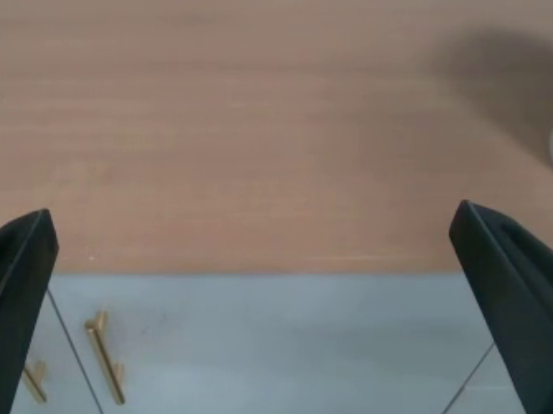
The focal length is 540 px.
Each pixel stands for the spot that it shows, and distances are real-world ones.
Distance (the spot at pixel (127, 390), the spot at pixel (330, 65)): 17 in.
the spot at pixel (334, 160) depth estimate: 19 in.
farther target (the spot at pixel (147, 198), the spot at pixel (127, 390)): The spot at pixel (127, 390).
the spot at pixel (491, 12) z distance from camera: 28 in.
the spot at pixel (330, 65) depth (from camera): 23 in.
